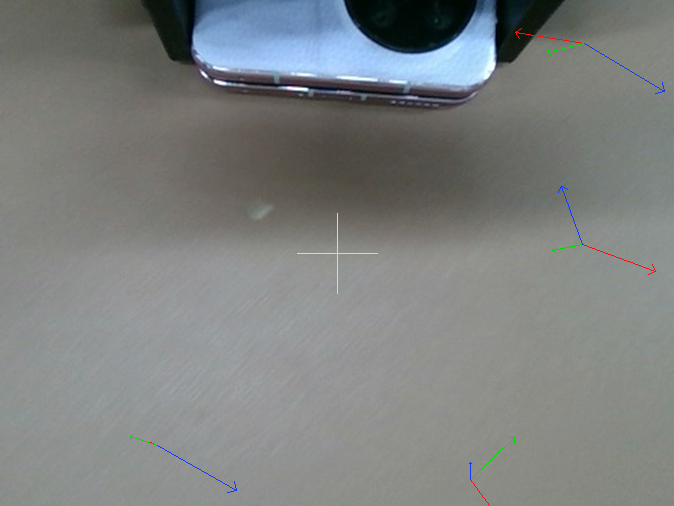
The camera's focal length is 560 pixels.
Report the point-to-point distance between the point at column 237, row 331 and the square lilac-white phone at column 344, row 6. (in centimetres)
~8.5 centimetres
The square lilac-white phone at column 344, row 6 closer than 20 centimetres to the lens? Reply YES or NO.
YES
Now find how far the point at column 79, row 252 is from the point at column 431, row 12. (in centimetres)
Straight line: 10.7 centimetres.
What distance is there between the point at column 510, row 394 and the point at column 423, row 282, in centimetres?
Approximately 3.8 centimetres.
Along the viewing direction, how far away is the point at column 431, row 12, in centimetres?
Looks like 13.0 centimetres.
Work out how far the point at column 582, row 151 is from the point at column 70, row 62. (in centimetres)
About 14.0 centimetres.
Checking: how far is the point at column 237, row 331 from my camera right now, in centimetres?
Depth: 14.6 centimetres.
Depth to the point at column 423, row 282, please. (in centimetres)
That's 15.0 centimetres.
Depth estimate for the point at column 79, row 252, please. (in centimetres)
Close to 14.3 centimetres.
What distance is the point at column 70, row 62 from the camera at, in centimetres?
The point at column 70, row 62 sits about 14.4 centimetres away.
